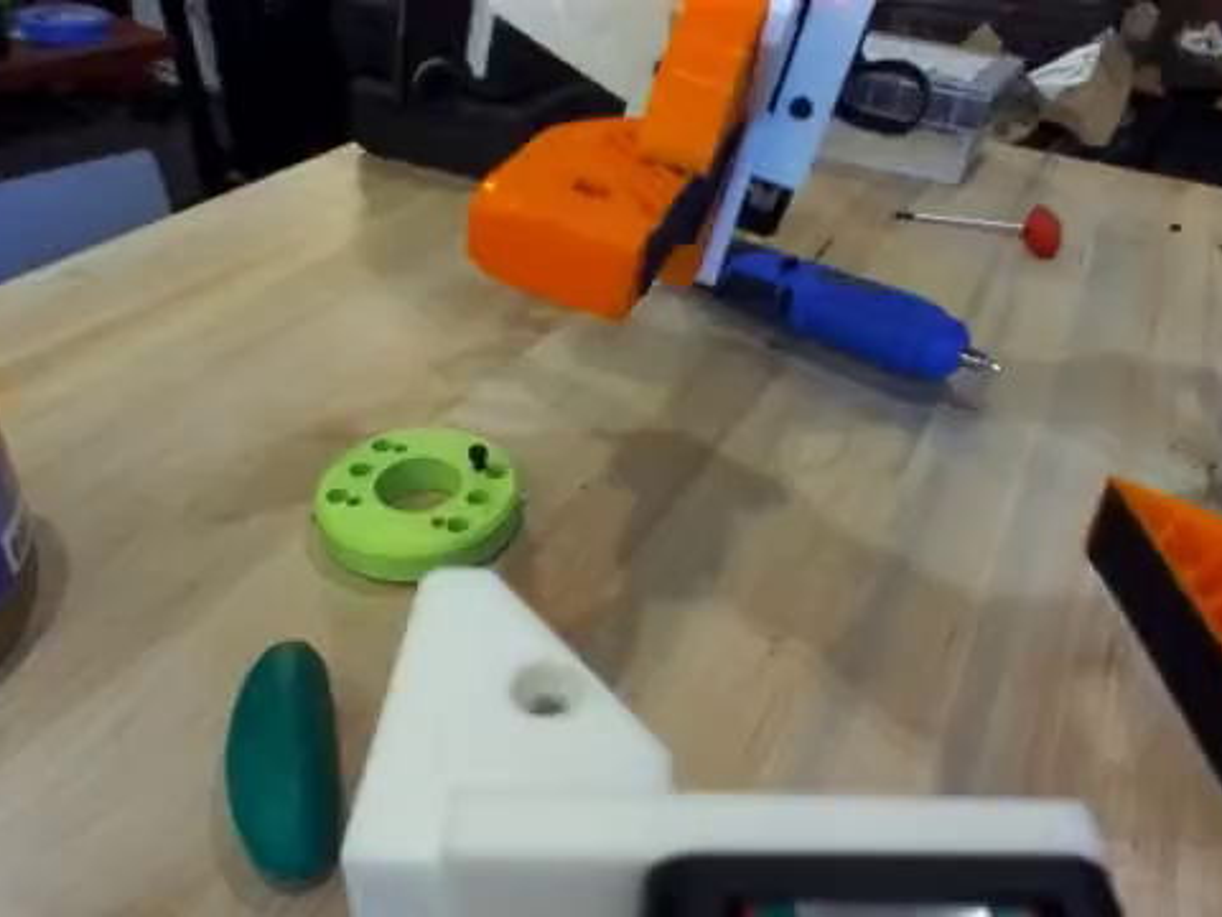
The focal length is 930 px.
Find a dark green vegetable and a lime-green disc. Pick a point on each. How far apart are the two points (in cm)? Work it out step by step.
Dark green vegetable: at (283, 793), depth ≈ 28.2 cm
Lime-green disc: at (421, 487), depth ≈ 43.4 cm
Difference in the image plane ≈ 9.0 cm
Depth difference = 43.4 - 28.2 = 15.2 cm
Distance = sqrt(difference in the image plane^2 + depth difference^2) = sqrt(9.0^2 + 15.2^2) = 17.7 cm
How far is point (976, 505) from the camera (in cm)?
45.7
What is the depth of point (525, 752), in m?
0.12
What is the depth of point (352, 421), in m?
0.48
